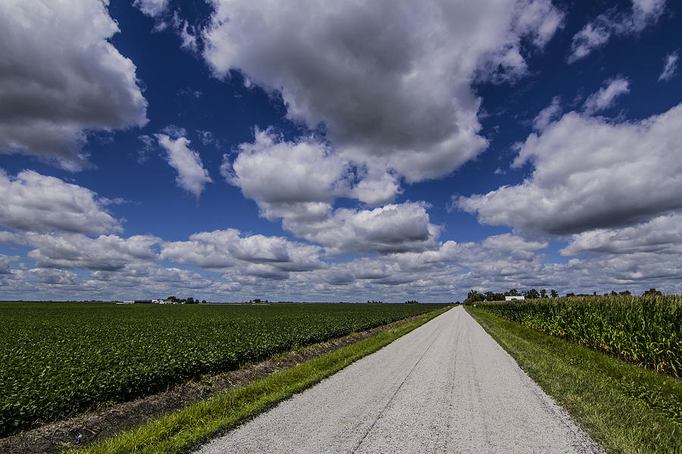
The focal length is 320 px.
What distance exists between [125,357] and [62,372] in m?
2.13

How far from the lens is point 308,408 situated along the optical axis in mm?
7148

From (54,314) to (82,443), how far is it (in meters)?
48.7

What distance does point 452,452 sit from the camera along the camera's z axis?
16.3 ft

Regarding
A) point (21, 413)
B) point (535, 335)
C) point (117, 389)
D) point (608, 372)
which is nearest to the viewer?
point (21, 413)

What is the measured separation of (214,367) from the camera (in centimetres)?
1157

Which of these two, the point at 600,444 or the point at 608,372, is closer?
the point at 600,444

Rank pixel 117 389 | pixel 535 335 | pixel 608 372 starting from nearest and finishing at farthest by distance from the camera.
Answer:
pixel 117 389 → pixel 608 372 → pixel 535 335

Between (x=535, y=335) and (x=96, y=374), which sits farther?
(x=535, y=335)

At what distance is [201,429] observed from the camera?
5.94 m

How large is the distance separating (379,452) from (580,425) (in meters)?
4.13

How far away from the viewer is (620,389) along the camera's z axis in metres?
8.97

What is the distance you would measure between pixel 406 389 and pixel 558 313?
2011 centimetres

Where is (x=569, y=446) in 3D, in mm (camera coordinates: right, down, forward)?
(3722, 3568, 5262)

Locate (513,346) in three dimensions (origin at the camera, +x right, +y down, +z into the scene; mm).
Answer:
(9142, 6349, 17125)

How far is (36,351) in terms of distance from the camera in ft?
40.8

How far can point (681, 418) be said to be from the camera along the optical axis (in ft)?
23.0

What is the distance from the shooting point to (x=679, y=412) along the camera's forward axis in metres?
7.27

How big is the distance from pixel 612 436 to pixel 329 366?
824 cm

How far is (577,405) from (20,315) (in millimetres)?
54086

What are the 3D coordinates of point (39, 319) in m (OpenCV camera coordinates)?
(-29.99, 9.21, 32.16)

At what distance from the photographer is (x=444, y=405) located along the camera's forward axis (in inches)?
290
